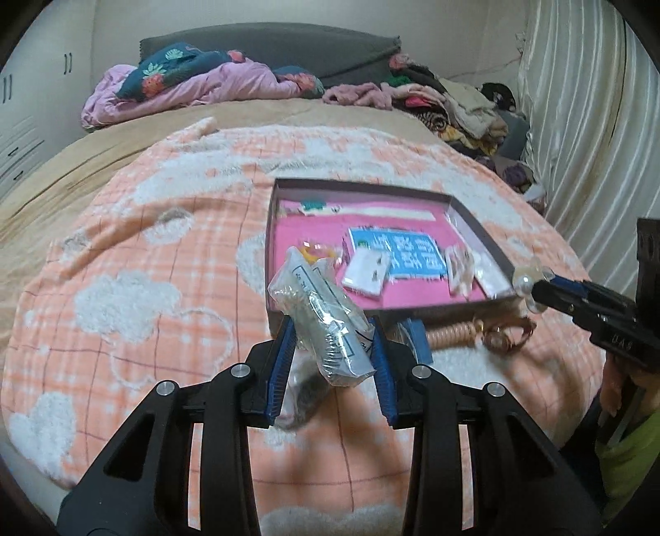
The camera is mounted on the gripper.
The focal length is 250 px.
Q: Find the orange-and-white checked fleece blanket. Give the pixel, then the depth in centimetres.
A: (136,264), 23.9 cm
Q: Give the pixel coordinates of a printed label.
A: (326,326)
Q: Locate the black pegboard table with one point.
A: black pegboard table not visible
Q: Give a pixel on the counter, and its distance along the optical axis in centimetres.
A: not in view
